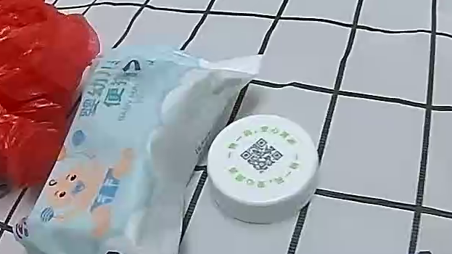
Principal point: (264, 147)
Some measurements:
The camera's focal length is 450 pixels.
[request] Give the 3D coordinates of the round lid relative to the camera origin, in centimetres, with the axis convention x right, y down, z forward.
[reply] (-0.3, 0.2, 15.2)
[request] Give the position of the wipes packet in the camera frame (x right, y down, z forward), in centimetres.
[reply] (-3.9, -1.6, 14.6)
